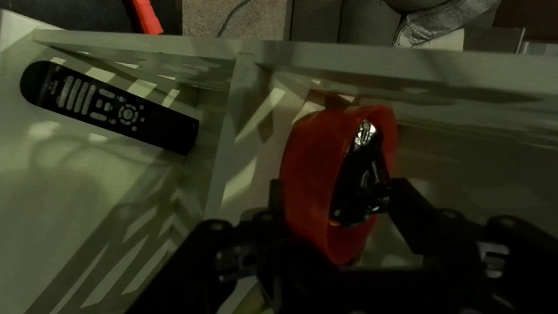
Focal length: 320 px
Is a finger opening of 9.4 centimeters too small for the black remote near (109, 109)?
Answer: No.
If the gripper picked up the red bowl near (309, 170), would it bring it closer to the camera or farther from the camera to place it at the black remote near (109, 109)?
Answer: Farther.
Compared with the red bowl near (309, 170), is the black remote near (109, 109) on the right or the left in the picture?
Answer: Left.
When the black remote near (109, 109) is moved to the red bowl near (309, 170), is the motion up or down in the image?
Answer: Down.
